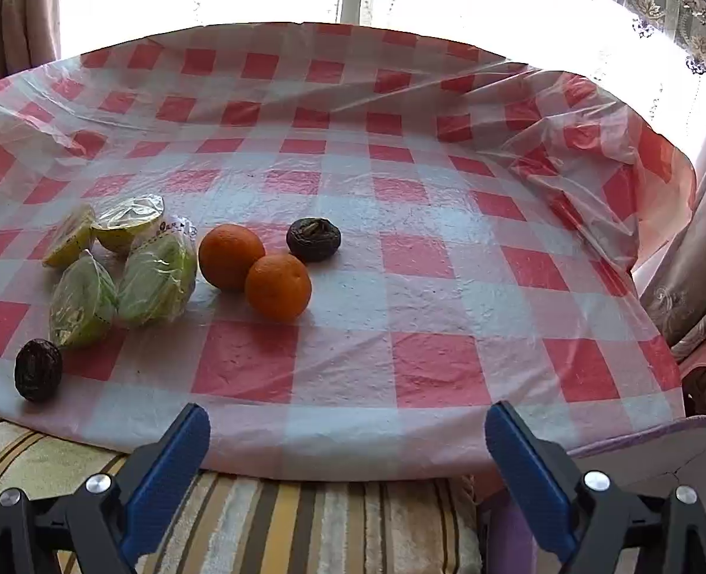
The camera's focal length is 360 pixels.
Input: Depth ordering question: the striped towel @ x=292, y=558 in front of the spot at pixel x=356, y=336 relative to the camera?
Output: yes
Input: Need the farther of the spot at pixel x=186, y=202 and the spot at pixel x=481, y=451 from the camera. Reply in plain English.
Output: The more distant is the spot at pixel x=186, y=202.
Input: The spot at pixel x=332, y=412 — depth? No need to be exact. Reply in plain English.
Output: I'd estimate 18 cm.
